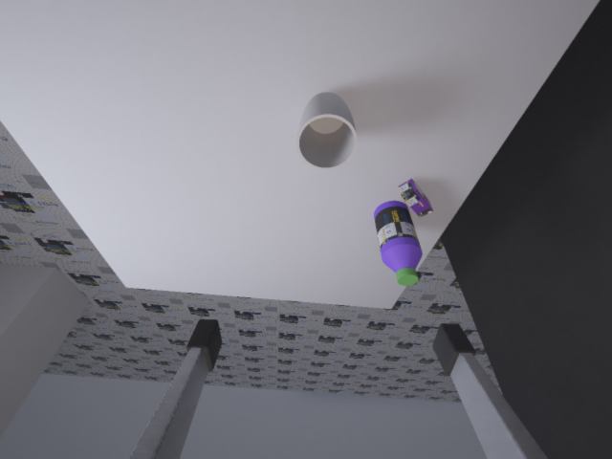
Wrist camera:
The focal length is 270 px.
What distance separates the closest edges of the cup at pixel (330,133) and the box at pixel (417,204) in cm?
Approx. 14 centimetres.

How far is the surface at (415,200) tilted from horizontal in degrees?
Approx. 1°.

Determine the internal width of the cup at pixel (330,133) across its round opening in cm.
Approx. 7 centimetres.

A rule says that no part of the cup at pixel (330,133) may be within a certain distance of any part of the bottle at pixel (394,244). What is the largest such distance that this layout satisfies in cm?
Approx. 16 centimetres.

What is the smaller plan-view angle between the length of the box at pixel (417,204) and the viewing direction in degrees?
Approx. 46°.

